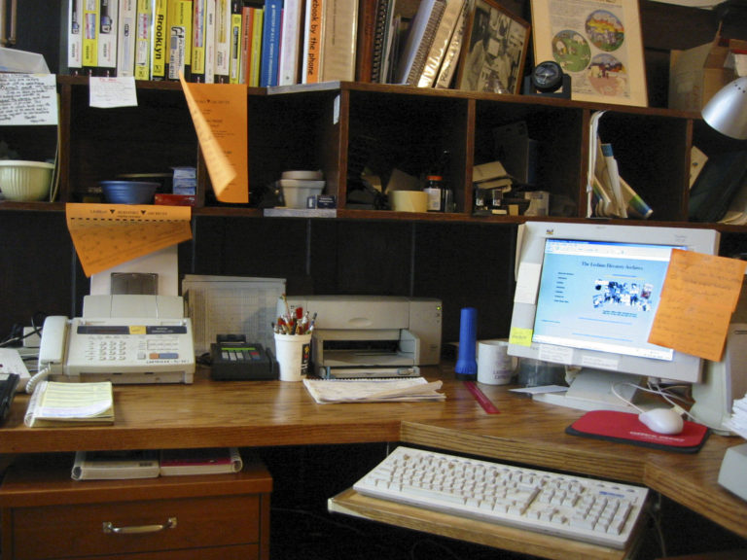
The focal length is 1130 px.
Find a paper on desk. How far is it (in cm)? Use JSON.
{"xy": [373, 390], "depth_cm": 235.1}
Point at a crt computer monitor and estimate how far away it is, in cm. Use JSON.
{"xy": [598, 305], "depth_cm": 235.5}
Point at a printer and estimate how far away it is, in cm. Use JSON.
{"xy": [371, 332], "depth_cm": 262.5}
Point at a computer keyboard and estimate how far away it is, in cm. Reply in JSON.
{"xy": [508, 496], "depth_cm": 192.4}
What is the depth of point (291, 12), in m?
2.52
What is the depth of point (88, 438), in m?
2.04
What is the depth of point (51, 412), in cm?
206.3
